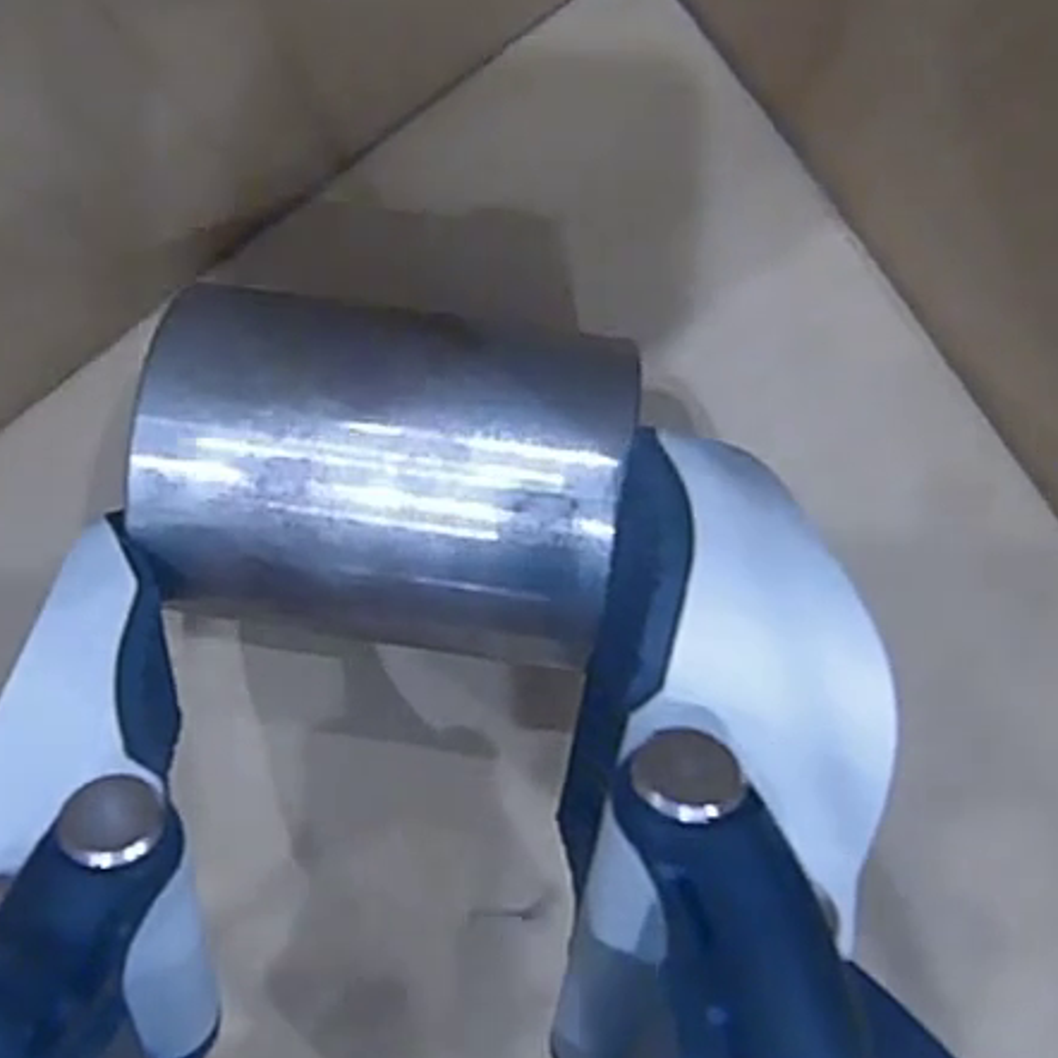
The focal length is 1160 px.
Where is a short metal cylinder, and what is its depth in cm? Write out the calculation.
Position in the image: (381, 494)
Edge pixels: (351, 636), (400, 312)
Size in pixels = sqrt((400 - 351)^2 + (636 - 312)^2) = 328 px
True size ≈ 3.7 cm
Distance from the camera = focal length * true size / size in pixels = 1160 * 3.7 / 328 = 13.1 cm
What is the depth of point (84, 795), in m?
0.09
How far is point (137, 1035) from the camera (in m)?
0.08
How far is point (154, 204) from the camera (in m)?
0.13
